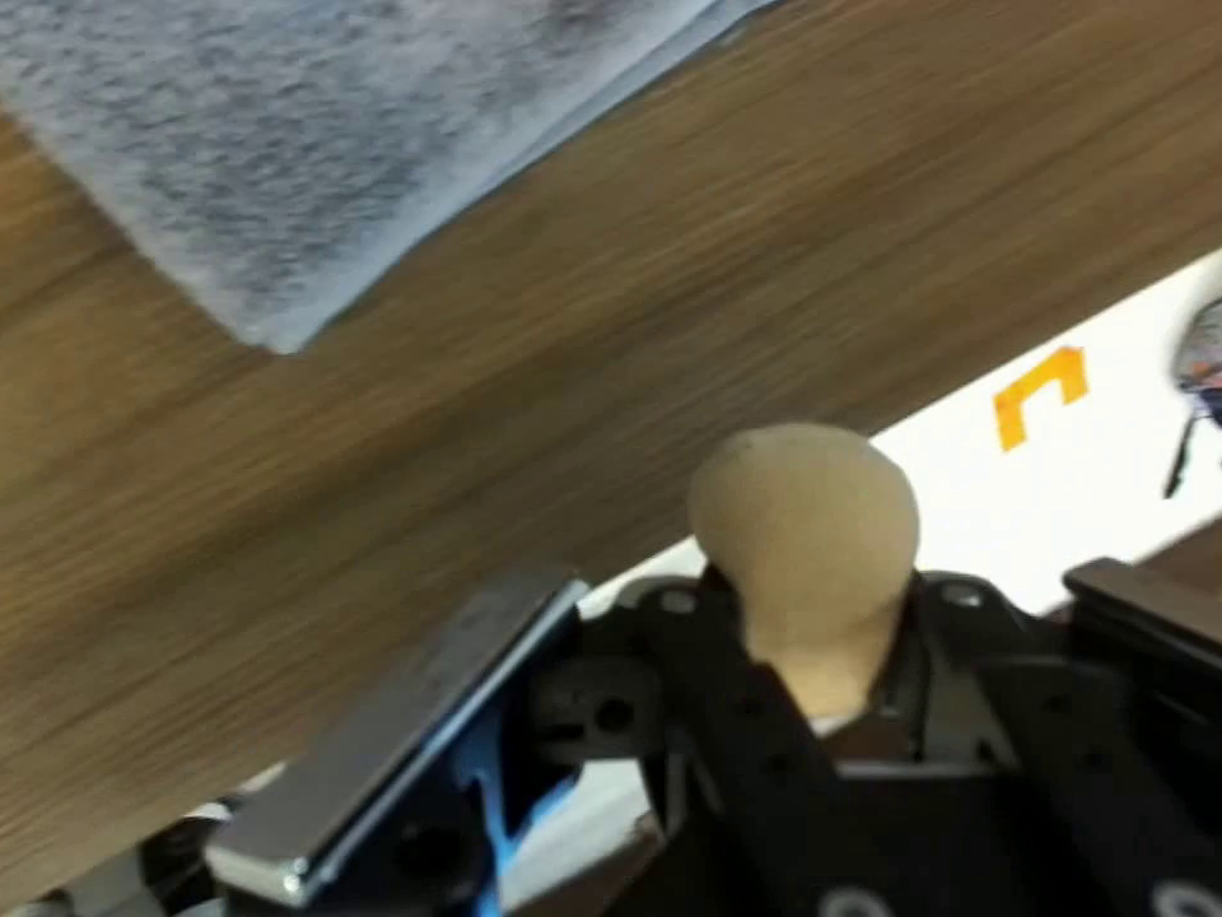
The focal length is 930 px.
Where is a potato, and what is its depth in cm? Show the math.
Pixel: (802, 508)
Edges: (741, 603), (919, 518)
Size in pixels = sqrt((919 - 741)**2 + (603 - 518)**2) = 197 px
Real size ~ 3.2 cm
Depth = focal length * real size / size in pixels = 930 * 3.2 / 197 = 15.1 cm
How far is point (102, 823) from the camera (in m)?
0.260
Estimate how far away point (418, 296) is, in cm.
21.3
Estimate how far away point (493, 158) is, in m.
0.193
